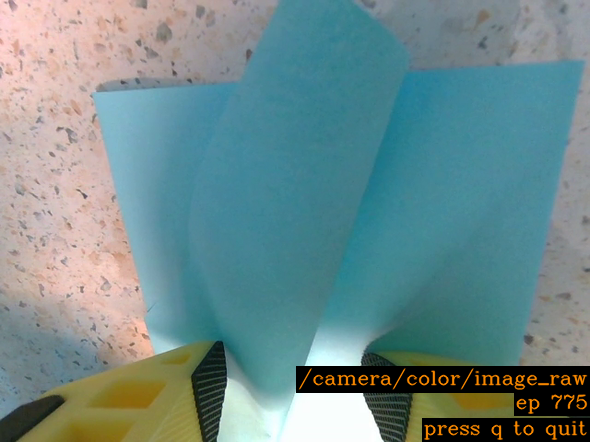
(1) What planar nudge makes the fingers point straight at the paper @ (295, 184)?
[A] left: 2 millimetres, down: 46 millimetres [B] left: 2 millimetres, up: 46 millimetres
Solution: B
